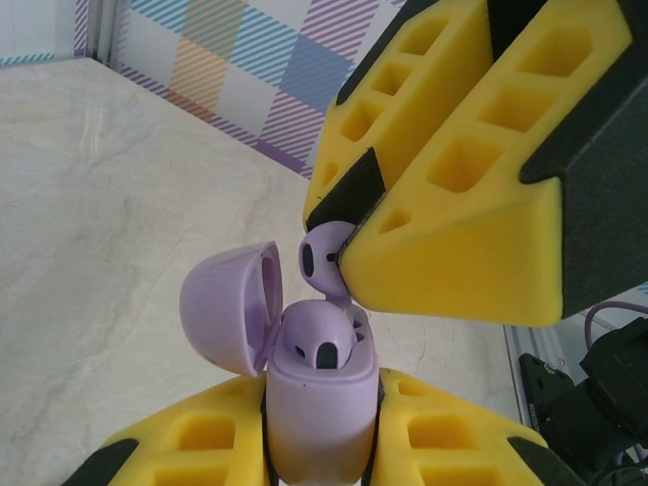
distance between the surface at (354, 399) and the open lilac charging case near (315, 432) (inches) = 0.3
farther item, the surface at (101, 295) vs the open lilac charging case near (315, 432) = surface at (101, 295)
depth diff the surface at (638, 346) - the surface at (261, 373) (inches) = 9.8
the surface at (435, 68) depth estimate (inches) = 3.3
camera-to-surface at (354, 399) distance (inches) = 2.5
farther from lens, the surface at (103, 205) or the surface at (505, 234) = surface at (103, 205)
